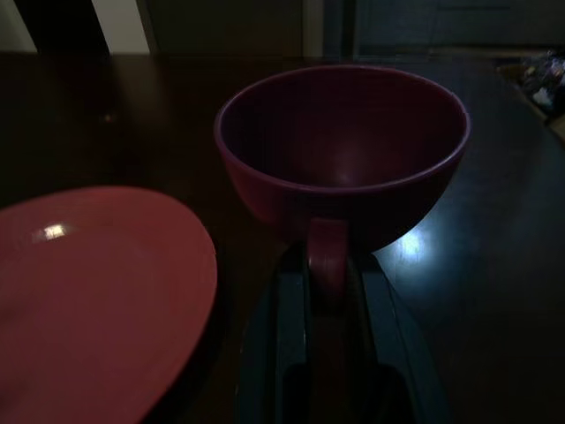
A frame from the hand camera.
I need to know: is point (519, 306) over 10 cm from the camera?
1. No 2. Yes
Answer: 2
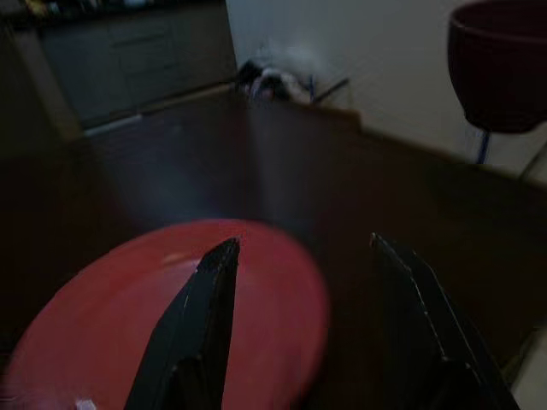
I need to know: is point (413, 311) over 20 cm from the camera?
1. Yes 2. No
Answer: 2
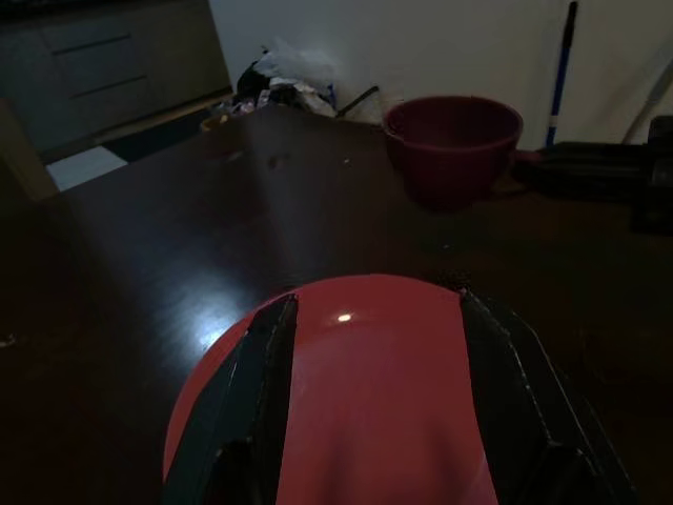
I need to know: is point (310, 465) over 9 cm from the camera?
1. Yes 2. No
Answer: 1
